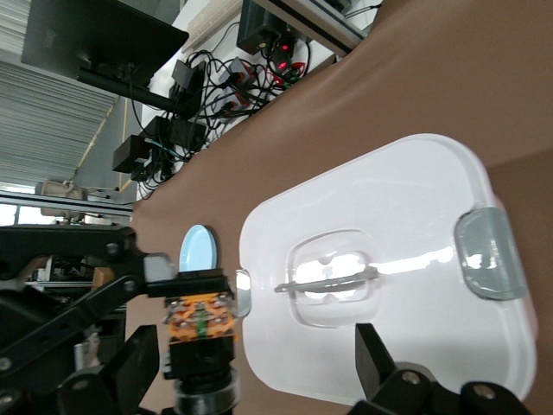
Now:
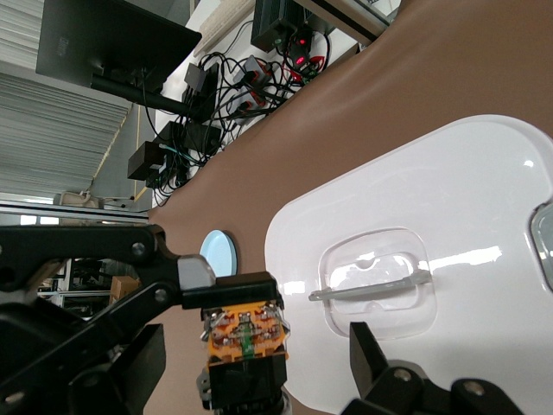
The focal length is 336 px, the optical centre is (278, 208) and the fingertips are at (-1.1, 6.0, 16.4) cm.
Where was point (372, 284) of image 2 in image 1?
[330, 279]
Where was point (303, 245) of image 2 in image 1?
[273, 242]
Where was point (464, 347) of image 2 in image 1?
[401, 334]
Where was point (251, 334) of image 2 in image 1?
[205, 319]
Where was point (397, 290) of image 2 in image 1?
[349, 284]
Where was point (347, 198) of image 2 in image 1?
[313, 200]
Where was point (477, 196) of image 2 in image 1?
[417, 204]
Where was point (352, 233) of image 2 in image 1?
[315, 232]
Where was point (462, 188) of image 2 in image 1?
[406, 197]
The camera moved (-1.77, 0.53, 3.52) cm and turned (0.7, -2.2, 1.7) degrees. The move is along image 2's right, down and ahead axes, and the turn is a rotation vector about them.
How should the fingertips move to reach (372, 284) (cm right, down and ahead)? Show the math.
Same point in image 1: (330, 279)
Lens distortion: small
With the camera's turn undone = (330, 279) rotated by (-0.7, 2.2, -1.7) degrees = (346, 282)
Parallax in x = 346 - 372 = -26 px
Pixels from centre = 346 - 278 = 68 px
Depth = (focal length × move right - pixels from centre × move ahead) / parallax = (336 × (-1.77) - 68 × 3.52) / (-26) = (-594.72 - 239.36) / (-26) = -834.08 / (-26) = 32.1 cm
Right of the camera = (x - centre x) × depth / focal length = (372 - 278) × 32.1 / 336 = 9.0 cm
Down from the camera = (y - centre y) × depth / focal length = (284 - 208) × 32.1 / 336 = 7.3 cm
Offset = (right, down, depth) - fingertips = (9.0, 7.3, 32.1) - (-1.1, 6.0, 16.4) = (10.1, 1.3, 15.7) cm
Between the fingers? no
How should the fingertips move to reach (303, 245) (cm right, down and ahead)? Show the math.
Same point in image 1: (273, 242)
Lens distortion: small
With the camera's turn undone = (273, 242) rotated by (-0.7, 2.2, -1.7) degrees = (287, 246)
Parallax in x = 287 - 303 = -16 px
Pixels from centre = 287 - 278 = 9 px
Depth = (focal length × move right - pixels from centre × move ahead) / parallax = (336 × (-1.77) - 9 × 3.52) / (-16) = (-594.72 - 31.68) / (-16) = -626.4 / (-16) = 39.1 cm
Right of the camera = (x - centre x) × depth / focal length = (303 - 278) × 39.1 / 336 = 2.9 cm
Down from the camera = (y - centre y) × depth / focal length = (245 - 208) × 39.1 / 336 = 4.3 cm
Offset = (right, down, depth) - fingertips = (2.9, 4.3, 39.1) - (-1.1, 6.0, 16.4) = (4.0, -1.7, 22.7) cm
Between the fingers? no
